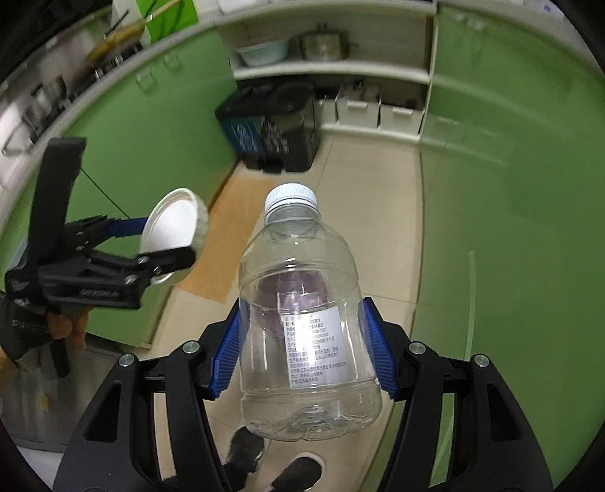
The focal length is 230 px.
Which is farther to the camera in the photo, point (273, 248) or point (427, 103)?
point (427, 103)

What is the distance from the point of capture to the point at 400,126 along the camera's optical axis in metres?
0.956

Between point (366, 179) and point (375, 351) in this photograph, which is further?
point (366, 179)

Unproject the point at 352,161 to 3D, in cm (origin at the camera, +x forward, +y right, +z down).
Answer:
(106.0, 24.4, -40.7)

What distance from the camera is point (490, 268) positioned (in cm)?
25.4

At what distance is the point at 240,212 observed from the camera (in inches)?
39.89

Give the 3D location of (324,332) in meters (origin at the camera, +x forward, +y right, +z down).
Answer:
(0.088, 0.009, 0.035)

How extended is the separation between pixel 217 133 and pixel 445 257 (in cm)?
102.3

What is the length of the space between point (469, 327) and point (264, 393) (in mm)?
348

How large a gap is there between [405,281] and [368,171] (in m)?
0.542

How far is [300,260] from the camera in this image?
10.4 cm

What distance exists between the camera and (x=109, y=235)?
6.67 inches

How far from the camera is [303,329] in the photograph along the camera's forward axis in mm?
89

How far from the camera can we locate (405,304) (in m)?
0.707

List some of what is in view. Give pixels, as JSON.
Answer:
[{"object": "clear empty plastic bottle", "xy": [303, 333]}]

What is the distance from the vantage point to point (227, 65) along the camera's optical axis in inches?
32.06

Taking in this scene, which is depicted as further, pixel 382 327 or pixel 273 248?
pixel 273 248

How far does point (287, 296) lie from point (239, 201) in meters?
1.019
